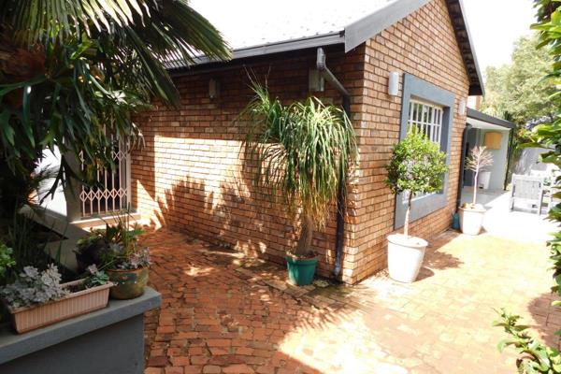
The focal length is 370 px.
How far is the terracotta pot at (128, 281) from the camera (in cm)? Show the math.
Opposite edges: (109, 275), (149, 275)
True size ≈ 27.1 cm
Size in the image = 149 − 109 = 40 px
Distance from the camera = focal length × true size ÷ size in the image = 370 × 27.1 ÷ 40 = 250.7 cm
